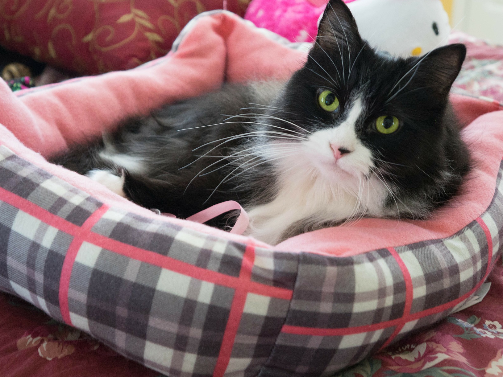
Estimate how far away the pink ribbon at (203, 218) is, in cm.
75.2
